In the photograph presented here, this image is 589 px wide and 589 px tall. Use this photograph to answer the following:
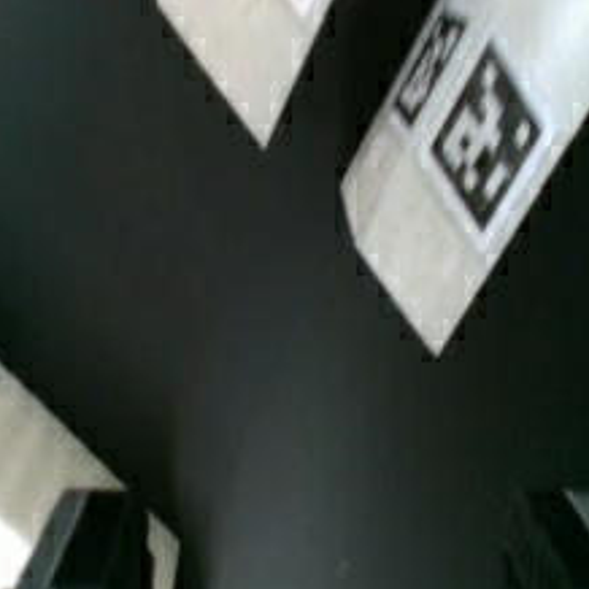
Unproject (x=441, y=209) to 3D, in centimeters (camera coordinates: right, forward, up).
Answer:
(3.7, 10.7, 1.2)

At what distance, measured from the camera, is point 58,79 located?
12.5 centimetres

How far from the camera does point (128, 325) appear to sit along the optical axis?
5.70 inches

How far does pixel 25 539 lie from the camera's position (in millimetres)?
131

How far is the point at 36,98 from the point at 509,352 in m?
0.161

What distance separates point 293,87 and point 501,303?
0.272ft

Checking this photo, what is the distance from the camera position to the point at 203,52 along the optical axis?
0.096 meters

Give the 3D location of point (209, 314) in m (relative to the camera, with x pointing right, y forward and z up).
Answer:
(-0.029, 0.145, -0.004)

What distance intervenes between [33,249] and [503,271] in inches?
6.08

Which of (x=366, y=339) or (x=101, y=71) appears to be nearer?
(x=101, y=71)

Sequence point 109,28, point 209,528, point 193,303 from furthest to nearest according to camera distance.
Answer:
point 209,528, point 193,303, point 109,28

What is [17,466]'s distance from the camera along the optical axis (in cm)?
13.8

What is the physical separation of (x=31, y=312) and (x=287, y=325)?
8.5 cm

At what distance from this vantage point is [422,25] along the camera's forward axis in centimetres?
12.5

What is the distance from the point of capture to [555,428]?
0.526 feet

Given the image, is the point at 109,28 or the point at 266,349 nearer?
the point at 109,28

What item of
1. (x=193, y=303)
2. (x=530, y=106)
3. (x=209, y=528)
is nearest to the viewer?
(x=530, y=106)

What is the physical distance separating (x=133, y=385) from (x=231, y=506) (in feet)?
0.147

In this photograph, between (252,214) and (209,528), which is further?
(209,528)

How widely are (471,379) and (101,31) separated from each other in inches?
5.38

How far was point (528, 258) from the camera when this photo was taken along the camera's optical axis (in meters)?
0.144

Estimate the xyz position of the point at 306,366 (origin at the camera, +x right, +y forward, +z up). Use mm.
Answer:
(4, 151, -14)

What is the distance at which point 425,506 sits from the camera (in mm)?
167
